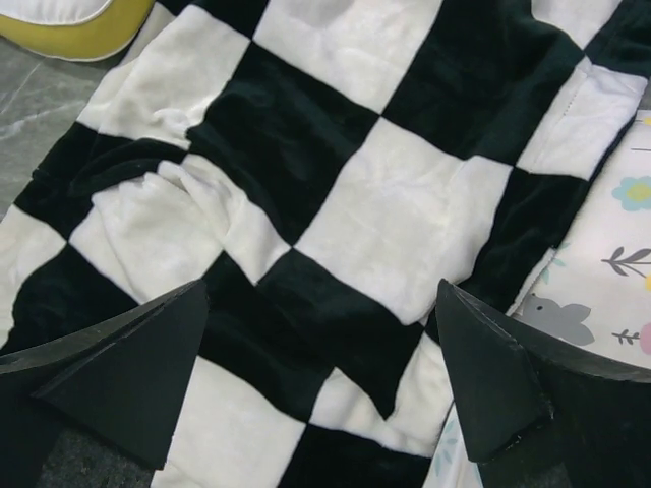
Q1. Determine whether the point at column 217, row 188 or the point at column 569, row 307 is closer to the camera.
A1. I'd say the point at column 569, row 307.

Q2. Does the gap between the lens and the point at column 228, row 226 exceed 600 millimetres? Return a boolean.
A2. false

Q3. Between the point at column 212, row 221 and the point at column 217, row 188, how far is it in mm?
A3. Around 32 millimetres.

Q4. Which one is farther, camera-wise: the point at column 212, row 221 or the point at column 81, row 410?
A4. It would be the point at column 212, row 221.

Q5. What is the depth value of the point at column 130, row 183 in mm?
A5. 386 millimetres or so.

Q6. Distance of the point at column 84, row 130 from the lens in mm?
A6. 403 millimetres.

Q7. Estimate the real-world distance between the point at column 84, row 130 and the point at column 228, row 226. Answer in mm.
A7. Just about 188 millimetres.

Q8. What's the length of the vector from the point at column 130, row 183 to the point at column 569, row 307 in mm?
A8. I'd say 387 millimetres.

